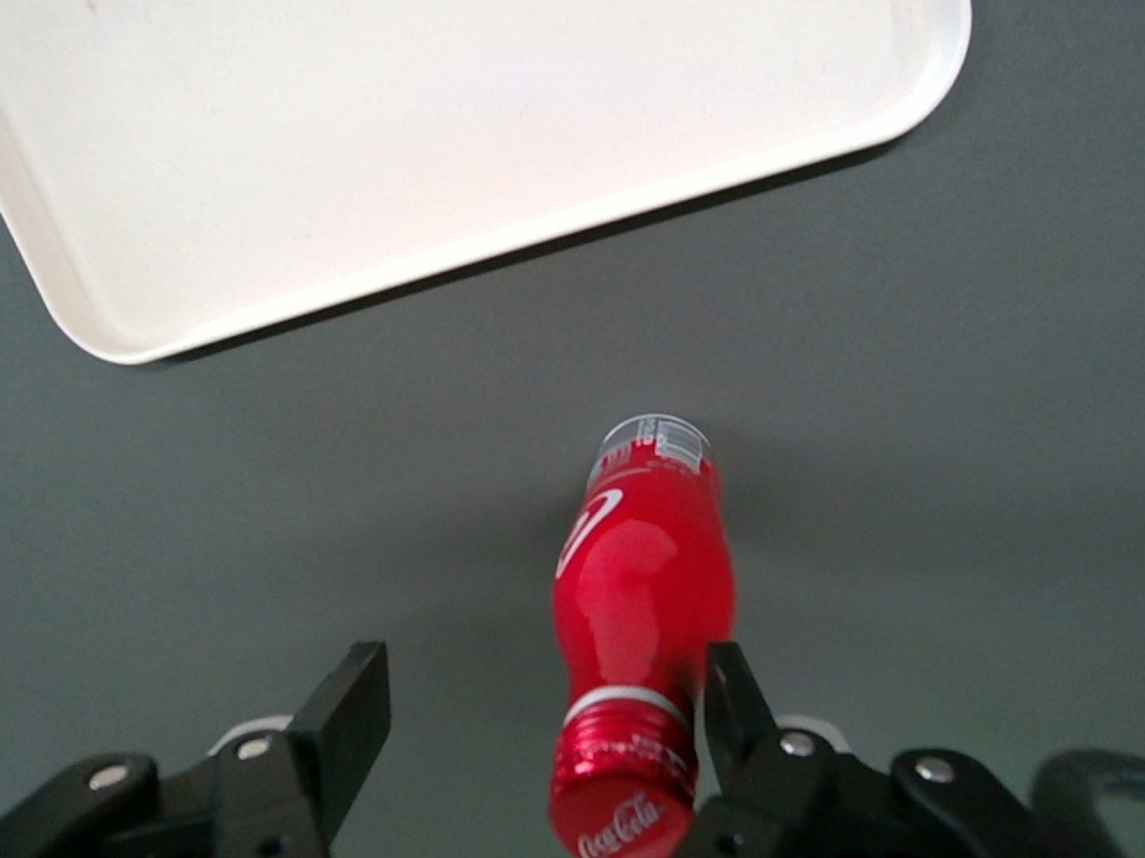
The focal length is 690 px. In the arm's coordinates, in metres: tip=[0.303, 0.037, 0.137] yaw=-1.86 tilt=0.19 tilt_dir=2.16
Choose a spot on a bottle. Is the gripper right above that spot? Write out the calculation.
Bottle: pixel (646, 588)
Going straight down, the gripper lands at: (555, 609)
Gap right in the picture ≈ 0.023 m
Gap up in the picture ≈ 0.009 m
Picture right, in the arm's axes = (cos(yaw), sin(yaw)) = (cos(-1.86), sin(-1.86)) = (-0.285, -0.958)
Picture up, in the arm's axes = (-sin(yaw), cos(yaw)) = (0.958, -0.285)
Move = gap right × picture right + gap up × picture up = 0.023 × (-0.285, -0.958) + 0.009 × (0.958, -0.285) = (0.002, -0.025) m
Goal = tip + move = (0.303, 0.037) + (0.002, -0.025) = (0.305, 0.012) m
Distance to move = √(0.002² + (-0.025)²) = 0.025 m
Lined up (within 0.02 m)? 0.025 ≥ 0.02, so no
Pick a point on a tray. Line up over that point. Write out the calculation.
Tray: pixel (224, 168)
Going straight down, the gripper lands at: (555, 609)
Gap right in the picture ≈ -0.155 m
Gap up in the picture ≈ 0.123 m
Picture right, in the arm's axes = (cos(yaw), sin(yaw)) = (cos(-1.86), sin(-1.86)) = (-0.285, -0.958)
Picture up, in the arm's axes = (-sin(yaw), cos(yaw)) = (0.958, -0.285)
Move = gap right × picture right + gap up × picture up = -0.155 × (-0.285, -0.958) + 0.123 × (0.958, -0.285) = (0.162, 0.113) m
Goal = tip + move = (0.303, 0.037) + (0.162, 0.113) = (0.465, 0.150) m
Distance to move = √(0.162² + 0.113²) = 0.198 m
Lined up before the move (within 0.02 m)? 0.198 ≥ 0.02, so no
